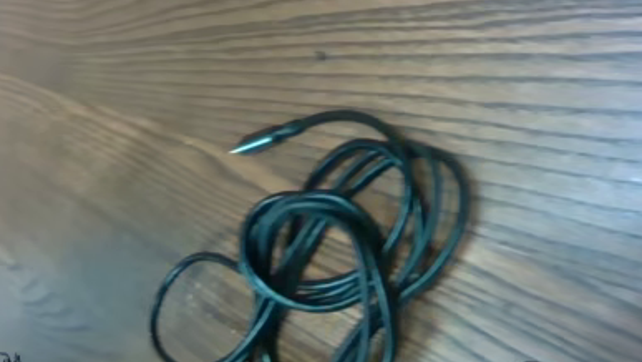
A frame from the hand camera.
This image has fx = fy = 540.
### Are the camera and the surface at [392, 278] separated by more than 41cm? Return a boolean.
false

### Are the camera and the surface at [574, 205] separated by more than 30cm? Return a boolean.
false

### Are the camera and the surface at [271, 78] separated by more than 60cm? Return a boolean.
false

### Are the camera and the surface at [118, 351] separated by more than 70cm? Return a boolean.
false

